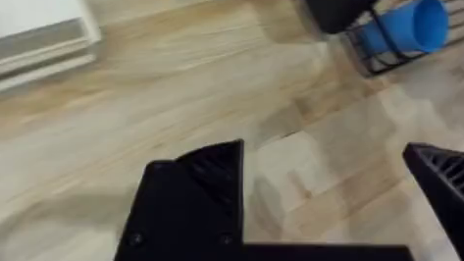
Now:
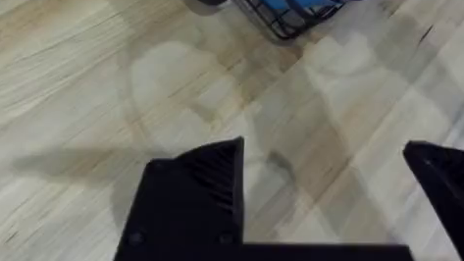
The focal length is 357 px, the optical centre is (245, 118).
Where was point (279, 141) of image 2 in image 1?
[349, 147]
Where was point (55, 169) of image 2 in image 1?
[197, 110]
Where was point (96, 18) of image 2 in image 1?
[246, 23]
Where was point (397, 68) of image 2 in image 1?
[457, 123]
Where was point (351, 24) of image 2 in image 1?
[425, 79]
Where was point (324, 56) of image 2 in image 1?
[398, 96]
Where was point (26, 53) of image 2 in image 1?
[199, 32]
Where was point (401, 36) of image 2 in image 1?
out of view
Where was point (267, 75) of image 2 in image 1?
[352, 95]
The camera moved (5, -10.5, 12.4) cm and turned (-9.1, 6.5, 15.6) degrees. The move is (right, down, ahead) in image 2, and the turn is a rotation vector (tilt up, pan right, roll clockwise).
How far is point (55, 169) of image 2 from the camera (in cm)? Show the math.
Match in image 1: (197, 110)
Lens distortion: small
Without the rotation = (197, 110) rotated by (9.1, -6.5, -15.6) degrees = (146, 72)
Shift in y = 72 - 169 = -97 px
Pixels from centre = 72 - 118 = -46 px
Depth = (focal length × move down - pixels from centre × move ahead) / shift = (357 × (-10.5) - (-46) × 12.4) / (-97) = (-3748.5 - (-570.4)) / (-97) = -3178.1 / (-97) = 32.8 cm
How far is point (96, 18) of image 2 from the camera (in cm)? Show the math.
Match in image 1: (246, 23)
Lens distortion: small
Without the rotation = (246, 23) rotated by (9.1, -6.5, -15.6) degrees = (169, -32)
Shift in x = 169 - 96 = 73 px
Pixels from centre = 169 - 245 = -76 px
Depth = (focal length × move right - pixels from centre × move ahead) / shift = (357 × 5 - (-76) × 12.4) / 73 = (1785 - (-942.4)) / 73 = 2727.4 / 73 = 37.4 cm
